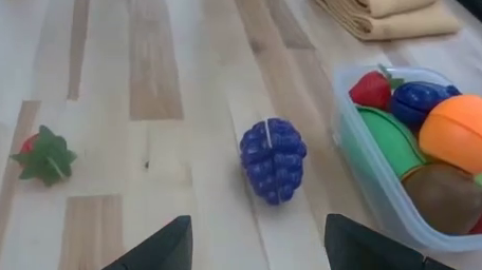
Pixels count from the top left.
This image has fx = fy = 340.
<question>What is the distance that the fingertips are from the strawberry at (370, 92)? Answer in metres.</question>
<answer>about 0.223 metres</answer>
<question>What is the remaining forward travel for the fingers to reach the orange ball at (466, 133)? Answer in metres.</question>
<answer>about 0.115 metres</answer>
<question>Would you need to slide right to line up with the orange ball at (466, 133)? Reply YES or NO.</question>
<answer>YES</answer>
